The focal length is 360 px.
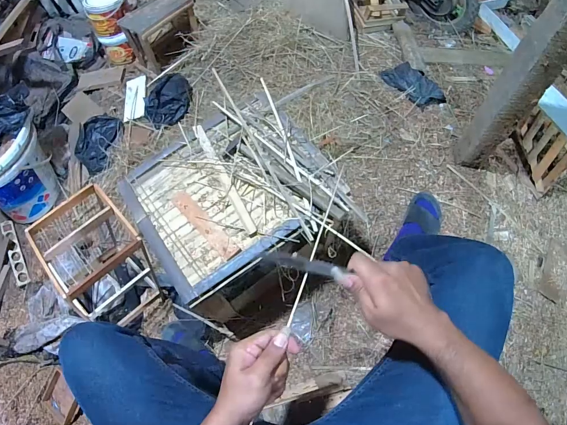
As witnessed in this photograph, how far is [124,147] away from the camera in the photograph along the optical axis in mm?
1159

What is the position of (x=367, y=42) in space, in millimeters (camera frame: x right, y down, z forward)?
(371, -735, 1374)

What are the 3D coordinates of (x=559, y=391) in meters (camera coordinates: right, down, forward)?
(0.886, 0.520, 0.743)

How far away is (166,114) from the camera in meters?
1.224

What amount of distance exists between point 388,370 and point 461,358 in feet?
0.586

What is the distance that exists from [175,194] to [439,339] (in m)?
0.582

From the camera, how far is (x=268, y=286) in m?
0.964

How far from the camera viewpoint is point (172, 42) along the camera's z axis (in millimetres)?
1415

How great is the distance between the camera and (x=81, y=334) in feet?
1.508

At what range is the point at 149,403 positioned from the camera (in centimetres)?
43.1

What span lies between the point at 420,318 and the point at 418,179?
2.586ft

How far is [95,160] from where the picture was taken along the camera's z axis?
116.4 cm

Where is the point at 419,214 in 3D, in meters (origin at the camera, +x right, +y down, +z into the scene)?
(0.404, 0.001, 0.994)

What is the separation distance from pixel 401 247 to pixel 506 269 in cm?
42.4

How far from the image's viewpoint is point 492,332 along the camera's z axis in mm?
461

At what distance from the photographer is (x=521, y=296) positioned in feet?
2.955

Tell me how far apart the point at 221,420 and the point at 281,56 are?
128.6 centimetres
